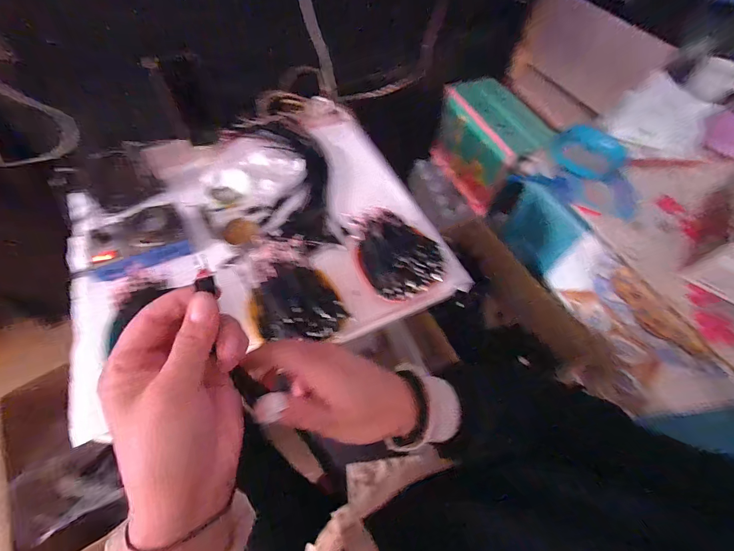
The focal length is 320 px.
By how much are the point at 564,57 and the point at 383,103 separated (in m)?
0.537

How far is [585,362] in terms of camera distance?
71.1 centimetres

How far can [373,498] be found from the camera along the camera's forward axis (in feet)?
1.146

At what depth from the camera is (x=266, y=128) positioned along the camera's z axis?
72.8cm

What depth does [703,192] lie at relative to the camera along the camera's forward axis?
0.628 metres

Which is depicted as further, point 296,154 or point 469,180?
point 469,180

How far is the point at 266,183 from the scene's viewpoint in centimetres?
63.4

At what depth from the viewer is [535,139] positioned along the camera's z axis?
2.639 feet

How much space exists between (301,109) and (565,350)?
2.727ft

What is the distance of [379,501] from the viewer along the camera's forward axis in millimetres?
339

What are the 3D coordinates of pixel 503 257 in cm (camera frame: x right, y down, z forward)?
(35.2, -4.8, 82.7)

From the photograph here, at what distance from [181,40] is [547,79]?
843 millimetres

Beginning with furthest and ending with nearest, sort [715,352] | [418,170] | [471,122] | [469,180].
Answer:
[418,170] → [469,180] → [471,122] → [715,352]

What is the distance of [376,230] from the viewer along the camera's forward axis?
1.743 ft

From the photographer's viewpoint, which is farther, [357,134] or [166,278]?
[357,134]

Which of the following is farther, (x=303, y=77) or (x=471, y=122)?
(x=471, y=122)

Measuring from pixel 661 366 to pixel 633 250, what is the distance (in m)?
0.211

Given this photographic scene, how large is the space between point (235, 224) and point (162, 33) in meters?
0.398

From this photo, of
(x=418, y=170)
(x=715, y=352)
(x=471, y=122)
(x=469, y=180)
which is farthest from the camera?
(x=418, y=170)

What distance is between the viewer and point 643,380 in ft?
1.998

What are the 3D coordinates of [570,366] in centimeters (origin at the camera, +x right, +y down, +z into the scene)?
(47.5, 21.1, 74.7)

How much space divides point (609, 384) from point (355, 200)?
662 mm

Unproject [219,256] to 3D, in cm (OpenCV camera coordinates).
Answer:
(-26.2, -3.5, 56.4)
